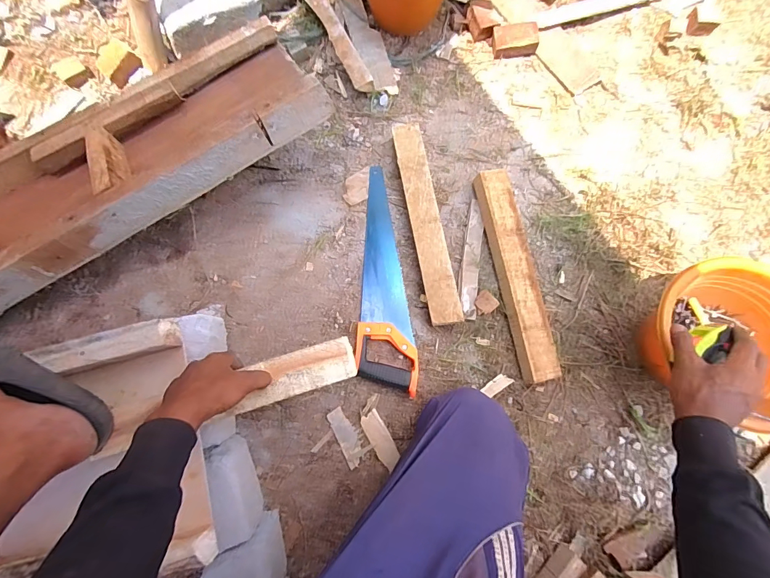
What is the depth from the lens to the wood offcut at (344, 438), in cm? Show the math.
Edge pixels: (333, 409), (358, 464)
Actual span across the line of sight ≈ 10.6 cm
Span in the image = √((358 − 333)² + (464 − 409)²) = 60 px
Focal length ≈ 380 px
Depth = focal length × actual span ÷ span in the image = 380 × 10.6 ÷ 60 = 67.1 cm
